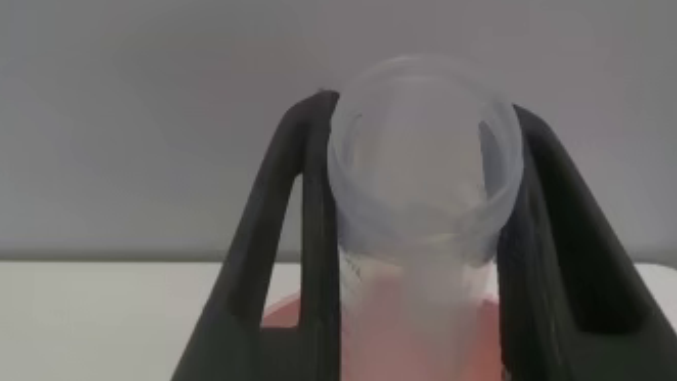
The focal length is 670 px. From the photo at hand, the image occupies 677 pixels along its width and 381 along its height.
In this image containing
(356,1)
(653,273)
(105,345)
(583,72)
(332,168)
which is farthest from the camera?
(653,273)

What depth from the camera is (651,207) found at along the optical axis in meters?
0.33

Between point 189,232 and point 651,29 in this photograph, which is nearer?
point 651,29

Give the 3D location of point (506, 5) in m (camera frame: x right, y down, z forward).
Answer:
(0.062, -0.069, 0.241)

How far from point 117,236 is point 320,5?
177 mm

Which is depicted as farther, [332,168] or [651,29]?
[651,29]

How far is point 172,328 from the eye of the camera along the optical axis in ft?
1.08

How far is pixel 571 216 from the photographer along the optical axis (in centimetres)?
9.5

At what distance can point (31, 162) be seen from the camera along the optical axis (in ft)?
1.01

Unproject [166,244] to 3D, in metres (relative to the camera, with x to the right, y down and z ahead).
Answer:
(-0.089, 0.028, 0.352)

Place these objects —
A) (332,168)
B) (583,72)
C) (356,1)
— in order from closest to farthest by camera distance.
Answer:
1. (332,168)
2. (356,1)
3. (583,72)

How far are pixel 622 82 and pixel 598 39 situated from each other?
2.7 centimetres

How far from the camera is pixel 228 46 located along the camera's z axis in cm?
25.7

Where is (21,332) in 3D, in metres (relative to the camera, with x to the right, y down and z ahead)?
(-0.154, 0.069, 0.330)

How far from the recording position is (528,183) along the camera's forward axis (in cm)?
10.0

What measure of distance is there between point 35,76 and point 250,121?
8.8 cm

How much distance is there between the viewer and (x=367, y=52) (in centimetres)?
25.8

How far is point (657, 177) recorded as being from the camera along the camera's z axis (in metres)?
0.31

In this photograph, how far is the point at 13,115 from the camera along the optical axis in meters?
0.29

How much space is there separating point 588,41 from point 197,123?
6.47 inches

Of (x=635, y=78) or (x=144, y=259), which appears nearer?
(x=635, y=78)

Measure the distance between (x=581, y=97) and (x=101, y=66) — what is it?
0.647 ft

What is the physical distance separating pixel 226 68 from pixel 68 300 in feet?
0.52
